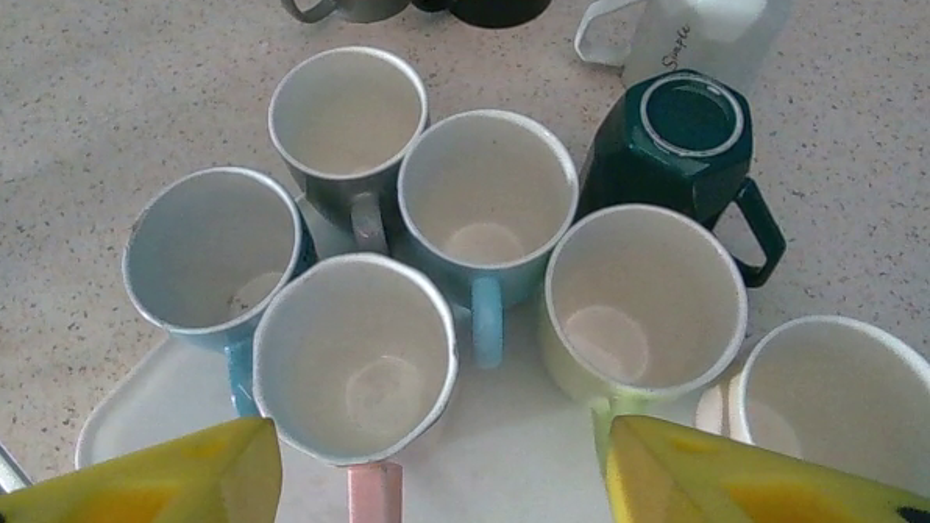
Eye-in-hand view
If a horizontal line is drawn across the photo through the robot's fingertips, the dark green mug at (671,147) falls above it.
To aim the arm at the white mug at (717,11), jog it 15.2 centimeters to the right and 2.8 centimeters up.
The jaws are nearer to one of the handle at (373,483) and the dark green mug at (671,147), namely the handle.
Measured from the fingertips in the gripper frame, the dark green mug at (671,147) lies 10.5 centimeters to the right, 2.0 centimeters down and 19.3 centimeters forward.
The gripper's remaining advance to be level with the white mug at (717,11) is 27.9 centimeters.
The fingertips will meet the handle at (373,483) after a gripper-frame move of 2.4 centimeters to the left, 11.9 centimeters down and 9.4 centimeters forward.
